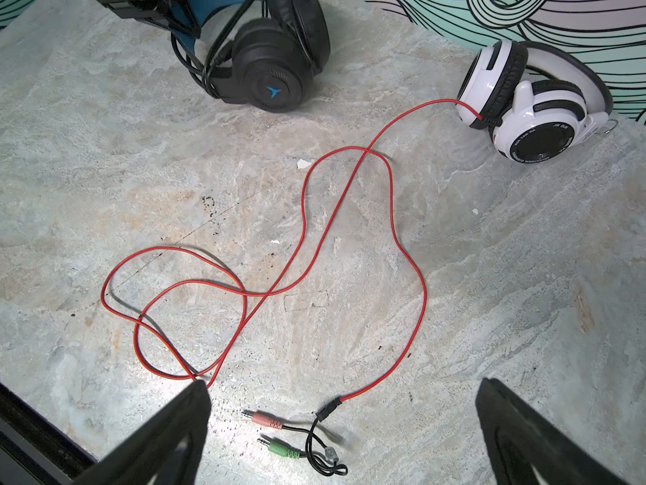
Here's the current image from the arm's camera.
<question>If the arm on the image's left takes whichever of the two is further left, which does it take, the black headphones at pixel (277, 51) or the white-and-black headset at pixel (541, 117)?</question>
<answer>the black headphones</answer>
<question>What sign is the white-and-black headset at pixel (541, 117)'s horizontal offset from centre if rightward counts as positive, negative or positive?</question>
<answer>positive</answer>
